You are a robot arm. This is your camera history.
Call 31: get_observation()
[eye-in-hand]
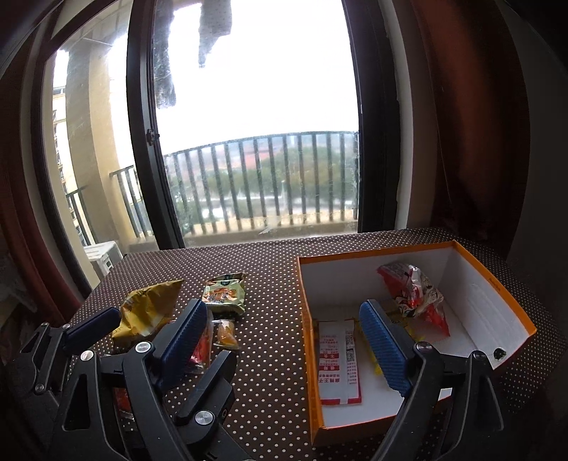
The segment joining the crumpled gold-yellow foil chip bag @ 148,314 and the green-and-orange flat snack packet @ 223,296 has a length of 14.4 centimeters.
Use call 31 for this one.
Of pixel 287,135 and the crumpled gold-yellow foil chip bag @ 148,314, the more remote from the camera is pixel 287,135.
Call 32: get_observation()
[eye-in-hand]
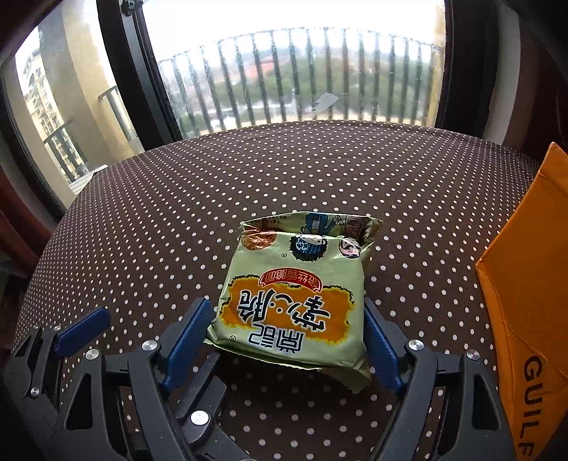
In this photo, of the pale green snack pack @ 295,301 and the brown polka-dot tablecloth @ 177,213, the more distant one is the brown polka-dot tablecloth.
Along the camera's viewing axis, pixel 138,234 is 19.0 centimeters out.
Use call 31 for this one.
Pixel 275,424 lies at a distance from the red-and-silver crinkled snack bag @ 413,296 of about 24.1 centimeters.
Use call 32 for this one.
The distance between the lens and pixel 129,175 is 28.0 centimeters.
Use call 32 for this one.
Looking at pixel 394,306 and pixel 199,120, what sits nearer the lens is pixel 394,306.
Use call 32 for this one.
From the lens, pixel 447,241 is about 14.2 centimeters away.
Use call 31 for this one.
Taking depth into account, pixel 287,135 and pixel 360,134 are 23.7 centimeters apart.
